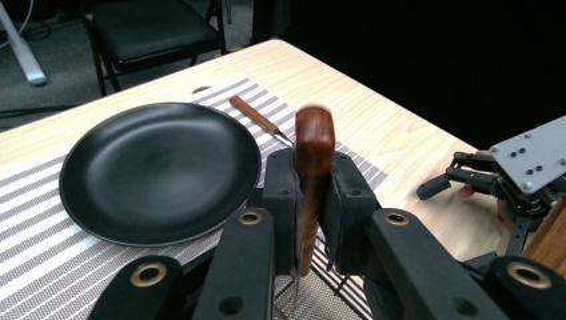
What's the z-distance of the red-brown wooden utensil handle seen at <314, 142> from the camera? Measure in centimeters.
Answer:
8.3 centimeters
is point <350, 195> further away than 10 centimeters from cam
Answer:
No
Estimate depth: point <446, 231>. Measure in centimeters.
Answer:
34.0 centimeters
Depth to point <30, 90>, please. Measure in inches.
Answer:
53.6 inches
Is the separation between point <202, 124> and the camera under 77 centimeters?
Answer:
Yes
